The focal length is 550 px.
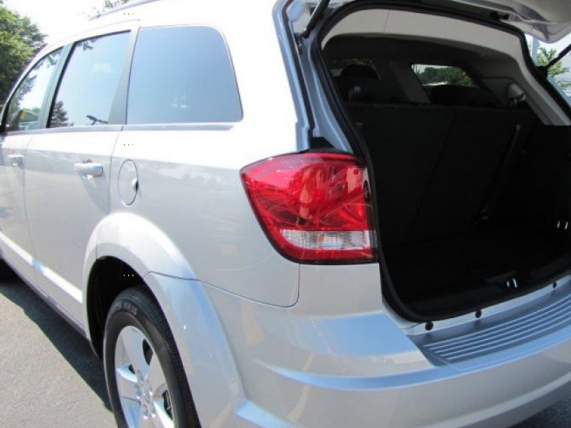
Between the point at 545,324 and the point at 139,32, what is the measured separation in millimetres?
2028

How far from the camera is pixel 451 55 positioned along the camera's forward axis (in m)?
3.11

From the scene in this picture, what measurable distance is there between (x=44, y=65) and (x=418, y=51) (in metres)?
2.29

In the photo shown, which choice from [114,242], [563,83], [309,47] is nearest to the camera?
[309,47]

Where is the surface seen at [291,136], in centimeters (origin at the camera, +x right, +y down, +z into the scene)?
(2, -22, 161)

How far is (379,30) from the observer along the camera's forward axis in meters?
2.16

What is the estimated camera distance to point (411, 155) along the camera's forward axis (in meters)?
2.80

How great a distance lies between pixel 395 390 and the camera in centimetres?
152

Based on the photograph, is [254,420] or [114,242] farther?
[114,242]

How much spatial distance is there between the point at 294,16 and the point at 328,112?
38cm

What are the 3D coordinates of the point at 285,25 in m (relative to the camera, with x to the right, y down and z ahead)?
(0.00, -0.60, 1.78)

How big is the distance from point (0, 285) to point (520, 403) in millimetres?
4237

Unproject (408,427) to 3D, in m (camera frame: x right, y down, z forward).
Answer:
(0.35, 0.61, 1.55)

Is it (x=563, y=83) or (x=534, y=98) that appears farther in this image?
(x=563, y=83)

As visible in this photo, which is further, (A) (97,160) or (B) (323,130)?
(A) (97,160)

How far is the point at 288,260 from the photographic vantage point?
1.55 metres

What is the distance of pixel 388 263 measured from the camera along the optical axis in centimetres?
267

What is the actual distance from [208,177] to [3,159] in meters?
2.42

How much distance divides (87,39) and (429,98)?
6.67 feet

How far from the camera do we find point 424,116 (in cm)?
270

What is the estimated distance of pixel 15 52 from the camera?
33.9 m

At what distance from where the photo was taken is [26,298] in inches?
171

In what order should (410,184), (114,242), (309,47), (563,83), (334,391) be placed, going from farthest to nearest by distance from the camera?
(563,83) → (410,184) → (114,242) → (309,47) → (334,391)
